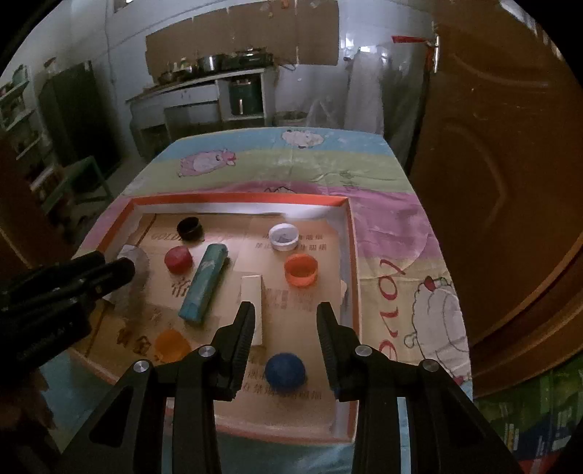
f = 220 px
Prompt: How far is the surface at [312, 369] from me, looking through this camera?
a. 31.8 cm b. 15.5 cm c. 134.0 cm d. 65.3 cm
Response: b. 15.5 cm

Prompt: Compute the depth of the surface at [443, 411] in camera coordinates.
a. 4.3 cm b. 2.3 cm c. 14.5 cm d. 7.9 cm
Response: a. 4.3 cm

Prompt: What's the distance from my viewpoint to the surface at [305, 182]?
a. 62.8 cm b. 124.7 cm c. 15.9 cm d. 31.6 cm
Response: d. 31.6 cm

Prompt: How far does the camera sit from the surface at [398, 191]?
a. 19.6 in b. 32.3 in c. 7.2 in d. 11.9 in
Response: d. 11.9 in

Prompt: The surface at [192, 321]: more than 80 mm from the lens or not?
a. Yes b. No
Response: a. Yes

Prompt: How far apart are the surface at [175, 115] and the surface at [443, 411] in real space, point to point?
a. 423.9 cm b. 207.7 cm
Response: b. 207.7 cm

